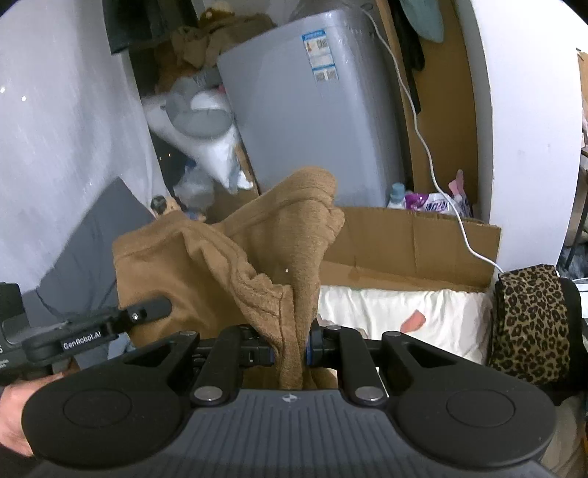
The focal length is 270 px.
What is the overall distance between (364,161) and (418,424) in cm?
75.7

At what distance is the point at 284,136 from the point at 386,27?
0.50 metres

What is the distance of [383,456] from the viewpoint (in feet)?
0.12

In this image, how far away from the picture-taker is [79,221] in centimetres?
72.2

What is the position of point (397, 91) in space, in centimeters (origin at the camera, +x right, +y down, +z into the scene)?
(34.2, -51.8, 73.0)

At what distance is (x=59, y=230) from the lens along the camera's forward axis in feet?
2.19

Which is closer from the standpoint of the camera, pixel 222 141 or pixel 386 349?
pixel 386 349

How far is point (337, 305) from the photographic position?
76.2cm

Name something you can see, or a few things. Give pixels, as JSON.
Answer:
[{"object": "leopard-print cloth", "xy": [529, 320]}]

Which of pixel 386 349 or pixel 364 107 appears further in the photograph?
pixel 364 107

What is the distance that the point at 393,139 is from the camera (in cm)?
80.4

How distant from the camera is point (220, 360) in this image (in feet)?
0.23

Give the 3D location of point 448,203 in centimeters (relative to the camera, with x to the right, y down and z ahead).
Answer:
(42.1, -12.8, 64.1)

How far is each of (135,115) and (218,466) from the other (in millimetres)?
1119

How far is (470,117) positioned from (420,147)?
22.2 cm

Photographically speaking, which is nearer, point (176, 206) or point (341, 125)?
point (341, 125)

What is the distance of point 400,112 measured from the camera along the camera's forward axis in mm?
784

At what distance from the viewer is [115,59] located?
2.228ft
